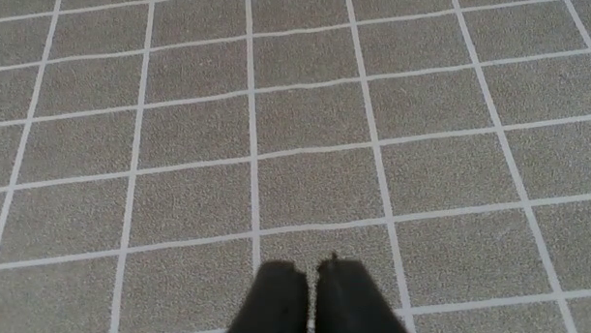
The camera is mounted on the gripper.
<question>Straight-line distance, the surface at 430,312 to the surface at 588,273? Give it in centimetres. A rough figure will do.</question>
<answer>5 cm.</answer>
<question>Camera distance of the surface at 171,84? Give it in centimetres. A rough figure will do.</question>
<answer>37 cm.</answer>
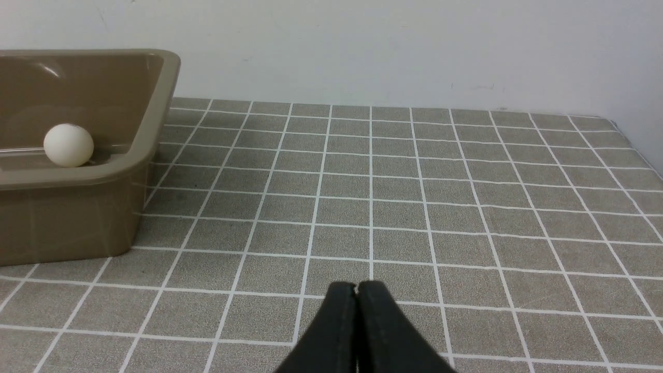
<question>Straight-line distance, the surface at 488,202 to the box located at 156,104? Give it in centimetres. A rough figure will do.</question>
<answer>29 cm.</answer>
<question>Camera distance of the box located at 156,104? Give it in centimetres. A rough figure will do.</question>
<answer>36 cm.</answer>
